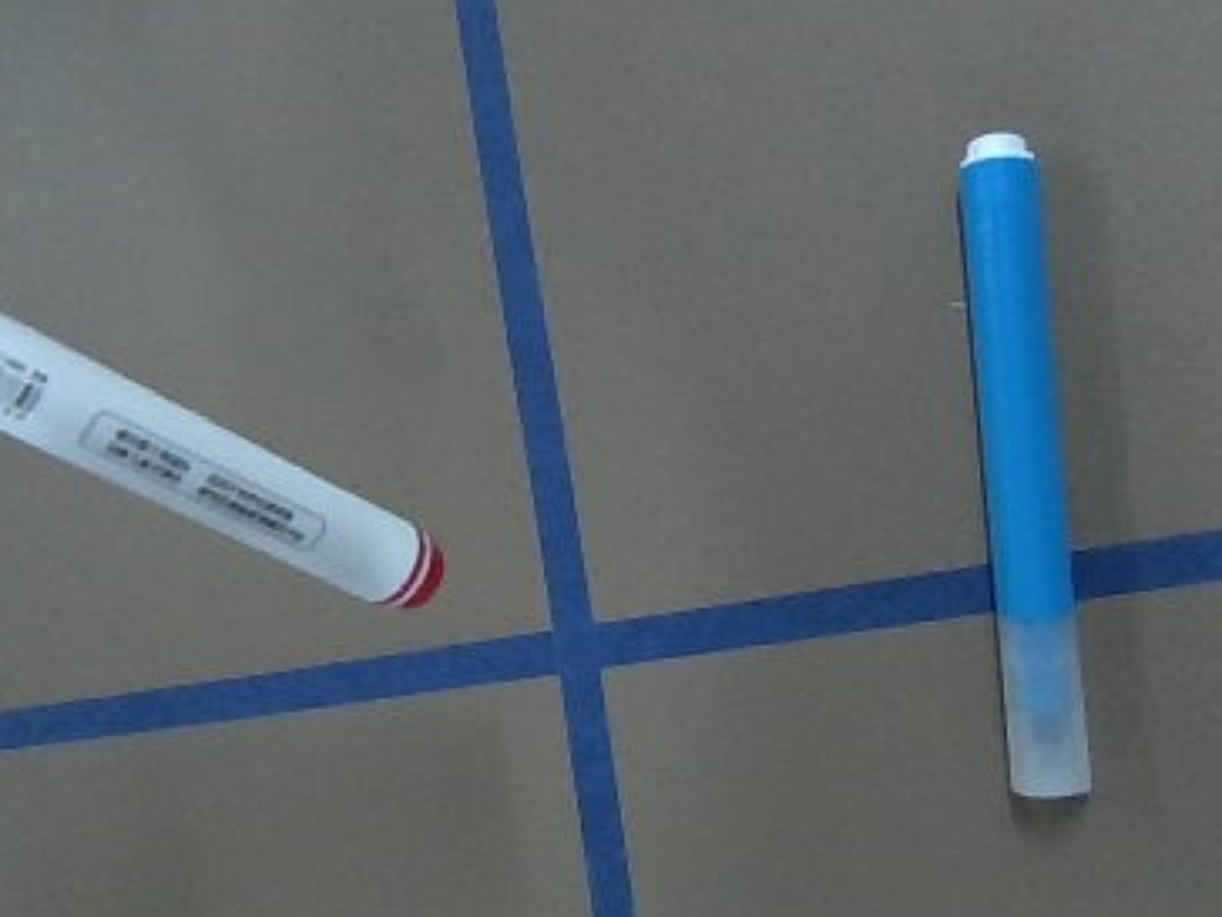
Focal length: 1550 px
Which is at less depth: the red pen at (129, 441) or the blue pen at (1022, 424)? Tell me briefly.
Closer: the red pen

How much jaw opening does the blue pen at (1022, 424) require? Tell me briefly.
The blue pen at (1022, 424): about 1.7 centimeters.

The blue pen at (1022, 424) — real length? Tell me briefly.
About 13.4 centimeters.

